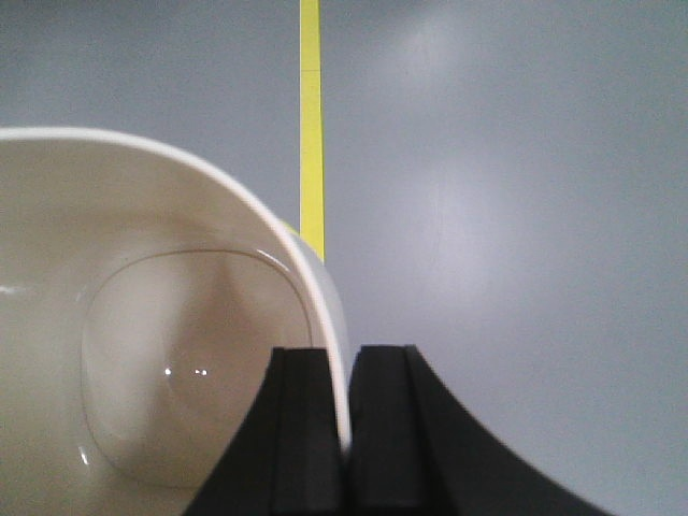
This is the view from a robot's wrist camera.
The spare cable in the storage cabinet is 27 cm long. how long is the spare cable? 27 cm
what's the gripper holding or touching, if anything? the rim of a whitish, cup-like container
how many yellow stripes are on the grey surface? There is one yellow stripe.
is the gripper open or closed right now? It looks nearly closed, with just a thin gap between the jaws.
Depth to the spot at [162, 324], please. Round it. ~18 centimetres
